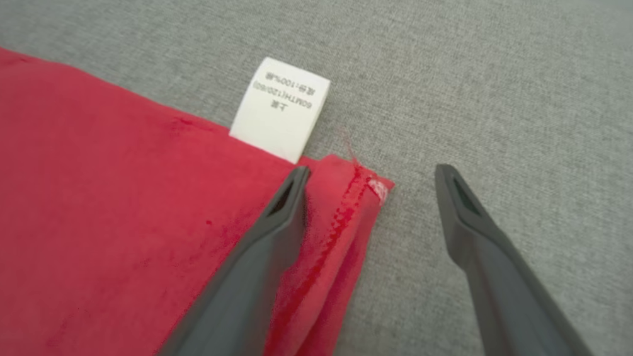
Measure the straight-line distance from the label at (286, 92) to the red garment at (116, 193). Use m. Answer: 0.066 metres
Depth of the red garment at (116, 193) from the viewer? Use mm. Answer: 101 millimetres
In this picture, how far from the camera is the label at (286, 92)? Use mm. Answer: 114 millimetres
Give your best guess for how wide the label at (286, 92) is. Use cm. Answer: 2.8 centimetres
